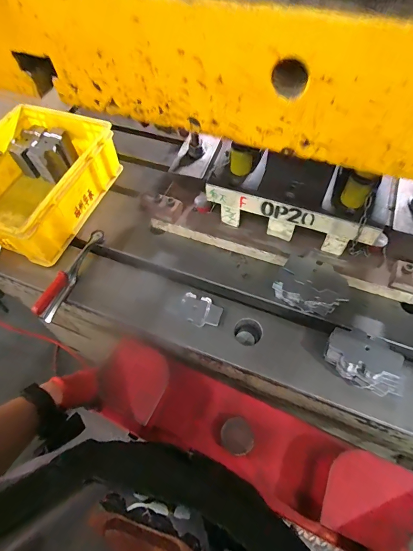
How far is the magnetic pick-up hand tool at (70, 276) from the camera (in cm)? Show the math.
Edge pixels: (97, 230), (39, 318)
True size across the line of sight ≈ 21.3 cm
Size in pixels = √((97 − 39)² + (318 − 230)²) = 105 px
Focal length ≈ 330 px
Distance = focal length × true size ÷ size in pixels = 330 × 21.3 ÷ 105 = 66.9 cm
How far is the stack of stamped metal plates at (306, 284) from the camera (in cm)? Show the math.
Edge pixels: (286, 262), (334, 311)
True size across the line of sight ≈ 12.7 cm
Size in pixels = √((334 − 286)² + (311 − 262)²) = 69 px
Distance = focal length × true size ÷ size in pixels = 330 × 12.7 ÷ 69 = 60.7 cm
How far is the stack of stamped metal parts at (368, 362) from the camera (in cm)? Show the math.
Edge pixels: (327, 345), (403, 378)
True size across the line of sight ≈ 13.5 cm
Size in pixels = √((403 − 327)² + (378 − 345)²) = 83 px
Distance = focal length × true size ÷ size in pixels = 330 × 13.5 ÷ 83 = 53.7 cm
